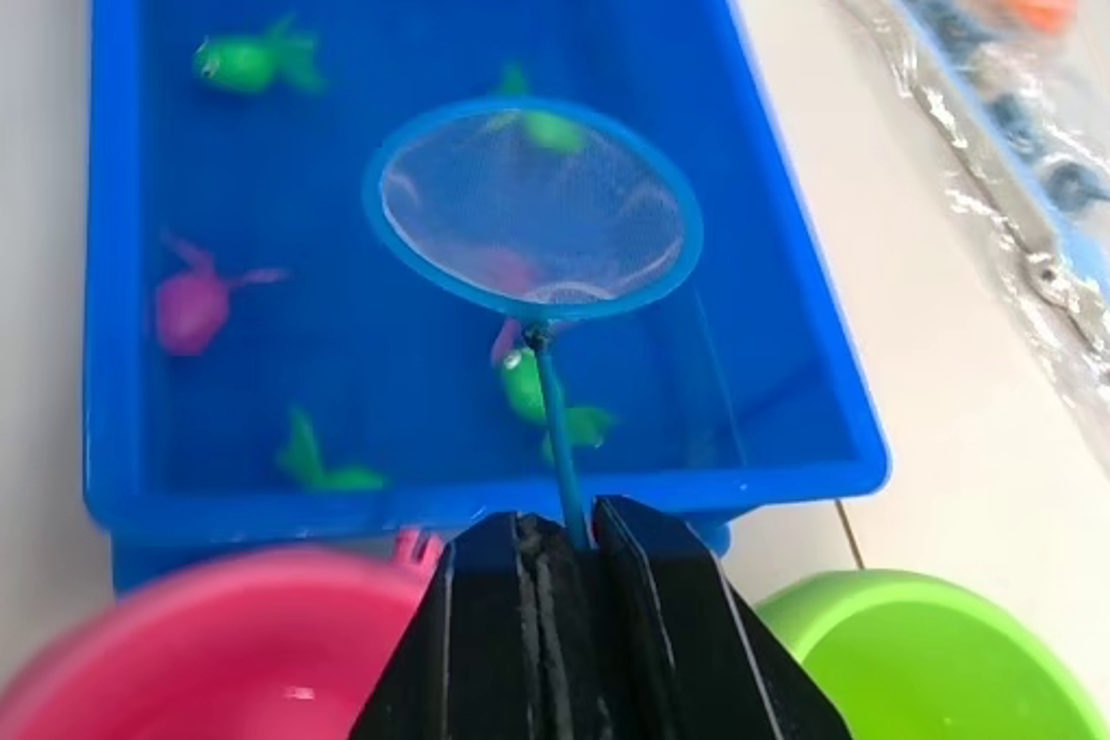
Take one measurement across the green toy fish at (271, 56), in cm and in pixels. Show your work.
Real size ≈ 3.8 cm
Opposite edges: (194, 56), (313, 56)
Apparent size = 313 - 194 = 119 px
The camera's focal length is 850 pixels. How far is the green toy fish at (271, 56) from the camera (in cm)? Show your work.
Depth = focal length · real size / apparent size = 850 · 3.8 / 119 = 27.1 cm
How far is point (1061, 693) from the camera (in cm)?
19.6
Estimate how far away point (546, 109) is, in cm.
20.6
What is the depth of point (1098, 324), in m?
0.40
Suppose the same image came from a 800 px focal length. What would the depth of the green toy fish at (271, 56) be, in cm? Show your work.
Depth = focal length · real size / apparent size = 800 · 3.8 / 119 = 25.5 cm
